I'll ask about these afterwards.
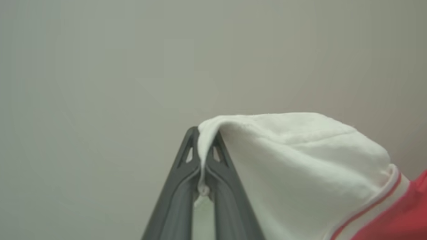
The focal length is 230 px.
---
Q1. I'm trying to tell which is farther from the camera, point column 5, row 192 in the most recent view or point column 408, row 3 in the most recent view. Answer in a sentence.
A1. As for point column 5, row 192 in the most recent view and point column 408, row 3 in the most recent view, the farther away is point column 408, row 3 in the most recent view.

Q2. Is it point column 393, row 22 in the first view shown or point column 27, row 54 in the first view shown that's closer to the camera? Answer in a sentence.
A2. Comparing point column 393, row 22 in the first view shown with point column 27, row 54 in the first view shown, the nearer to the camera is point column 27, row 54 in the first view shown.

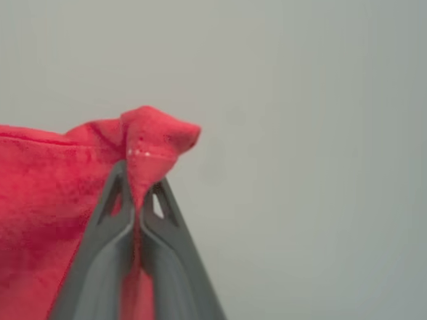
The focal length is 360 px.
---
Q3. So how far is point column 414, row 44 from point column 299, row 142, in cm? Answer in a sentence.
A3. In the real scene, point column 414, row 44 and point column 299, row 142 are separated by 14.3 cm, point to point.

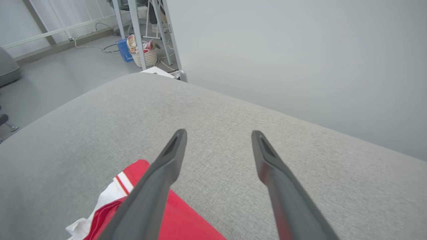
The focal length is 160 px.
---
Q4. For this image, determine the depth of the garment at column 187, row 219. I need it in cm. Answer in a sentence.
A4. The garment at column 187, row 219 appears at a camera distance of 20.9 cm.

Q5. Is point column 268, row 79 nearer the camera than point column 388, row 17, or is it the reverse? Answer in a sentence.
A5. Measured from the camera, the closer of point column 268, row 79 and point column 388, row 17 is point column 388, row 17.

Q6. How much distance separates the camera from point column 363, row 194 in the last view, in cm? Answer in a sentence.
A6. Relative to the camera, point column 363, row 194 in the last view sits at a depth of 22.6 cm.

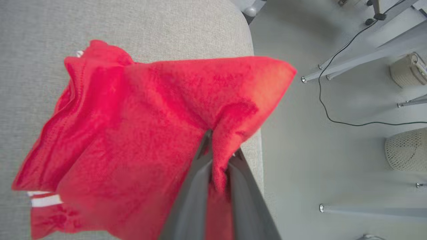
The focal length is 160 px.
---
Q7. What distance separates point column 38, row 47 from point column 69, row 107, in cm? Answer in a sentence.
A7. Measured in 3D, the distance from point column 38, row 47 to point column 69, row 107 is 9.5 cm.

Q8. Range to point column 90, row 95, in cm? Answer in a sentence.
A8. The depth of point column 90, row 95 is 15.1 cm.

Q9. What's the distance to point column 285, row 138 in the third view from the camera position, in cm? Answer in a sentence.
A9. From where the picture was taken, point column 285, row 138 in the third view is about 31.5 cm away.

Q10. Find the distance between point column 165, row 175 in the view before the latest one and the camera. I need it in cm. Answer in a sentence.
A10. Point column 165, row 175 in the view before the latest one is at a depth of 7.8 cm.

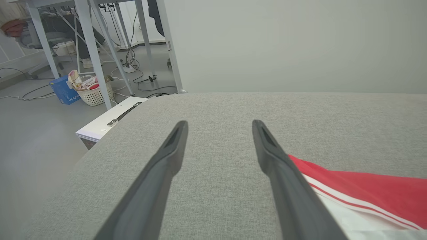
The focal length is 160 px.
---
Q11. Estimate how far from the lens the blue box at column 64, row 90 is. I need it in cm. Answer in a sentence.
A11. The blue box at column 64, row 90 appears at a camera distance of 130.4 cm.

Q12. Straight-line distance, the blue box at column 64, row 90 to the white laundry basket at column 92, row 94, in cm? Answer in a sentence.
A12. In the real scene, the blue box at column 64, row 90 and the white laundry basket at column 92, row 94 are separated by 30.0 cm, point to point.

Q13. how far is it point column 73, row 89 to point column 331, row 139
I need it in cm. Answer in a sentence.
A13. Measured point to point, point column 73, row 89 and point column 331, row 139 are 168.0 cm apart.

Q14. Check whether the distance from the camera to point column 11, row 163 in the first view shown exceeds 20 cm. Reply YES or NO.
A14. YES

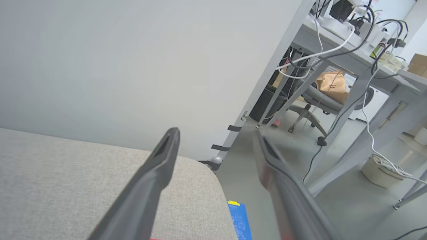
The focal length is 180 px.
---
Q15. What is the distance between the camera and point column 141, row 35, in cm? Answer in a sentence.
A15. Measured from the camera, point column 141, row 35 is 42.0 cm away.

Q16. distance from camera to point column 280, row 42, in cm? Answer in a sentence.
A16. The camera is separated from point column 280, row 42 by 49.1 cm.

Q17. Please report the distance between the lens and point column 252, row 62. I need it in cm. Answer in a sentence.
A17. The depth of point column 252, row 62 is 50.9 cm.

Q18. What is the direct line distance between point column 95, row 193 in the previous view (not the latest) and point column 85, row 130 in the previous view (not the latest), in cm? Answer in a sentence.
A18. The Euclidean distance from point column 95, row 193 in the previous view (not the latest) to point column 85, row 130 in the previous view (not the latest) measures 61.9 cm.

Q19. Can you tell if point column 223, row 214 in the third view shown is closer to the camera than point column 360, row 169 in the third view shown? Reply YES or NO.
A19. YES

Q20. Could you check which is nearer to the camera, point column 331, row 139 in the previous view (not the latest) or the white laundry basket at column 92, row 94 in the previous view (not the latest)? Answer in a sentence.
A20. Of the two, point column 331, row 139 in the previous view (not the latest) and the white laundry basket at column 92, row 94 in the previous view (not the latest), the one nearest the camera is point column 331, row 139 in the previous view (not the latest).

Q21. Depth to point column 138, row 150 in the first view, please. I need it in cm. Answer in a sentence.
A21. Point column 138, row 150 in the first view sits 32.5 cm from the camera.

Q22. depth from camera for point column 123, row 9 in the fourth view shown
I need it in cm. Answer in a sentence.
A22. In camera coordinates, point column 123, row 9 in the fourth view shown has a depth of 22.1 cm.

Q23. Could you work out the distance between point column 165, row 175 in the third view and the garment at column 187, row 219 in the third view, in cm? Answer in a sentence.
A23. A straight line from point column 165, row 175 in the third view to the garment at column 187, row 219 in the third view would be 16.6 cm long.

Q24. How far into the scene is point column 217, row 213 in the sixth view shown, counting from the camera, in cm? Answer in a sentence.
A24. The estimated depth of point column 217, row 213 in the sixth view shown from the camera is 35.9 cm.

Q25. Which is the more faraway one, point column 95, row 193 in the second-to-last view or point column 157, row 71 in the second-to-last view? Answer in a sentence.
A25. Of point column 95, row 193 in the second-to-last view and point column 157, row 71 in the second-to-last view, the camera is farther from point column 157, row 71 in the second-to-last view.

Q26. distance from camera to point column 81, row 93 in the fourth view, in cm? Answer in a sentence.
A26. The depth of point column 81, row 93 in the fourth view is 14.6 cm.

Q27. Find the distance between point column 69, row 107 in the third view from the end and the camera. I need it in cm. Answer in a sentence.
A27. Measured from the camera, point column 69, row 107 in the third view from the end is 14.6 cm away.

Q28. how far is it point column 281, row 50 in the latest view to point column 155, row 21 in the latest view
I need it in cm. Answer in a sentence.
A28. distance from point column 281, row 50 in the latest view to point column 155, row 21 in the latest view is roughly 33.8 cm

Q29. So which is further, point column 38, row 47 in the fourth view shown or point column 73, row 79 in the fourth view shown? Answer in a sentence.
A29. Of the pair point column 38, row 47 in the fourth view shown and point column 73, row 79 in the fourth view shown, the one farther out is point column 38, row 47 in the fourth view shown.

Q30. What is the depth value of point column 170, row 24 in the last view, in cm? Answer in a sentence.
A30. From where the picture was taken, point column 170, row 24 in the last view is about 41.9 cm away.

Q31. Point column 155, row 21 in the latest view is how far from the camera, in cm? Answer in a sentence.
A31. Point column 155, row 21 in the latest view is at a depth of 40.9 cm.

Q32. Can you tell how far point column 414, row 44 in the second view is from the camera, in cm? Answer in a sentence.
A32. Along the camera's viewing axis, point column 414, row 44 in the second view is 38.5 cm out.

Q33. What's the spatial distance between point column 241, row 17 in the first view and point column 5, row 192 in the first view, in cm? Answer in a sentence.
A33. The segment joining point column 241, row 17 in the first view and point column 5, row 192 in the first view has a length of 42.6 cm.

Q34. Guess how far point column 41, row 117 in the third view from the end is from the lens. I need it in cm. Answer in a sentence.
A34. From where the picture was taken, point column 41, row 117 in the third view from the end is about 15.9 cm away.

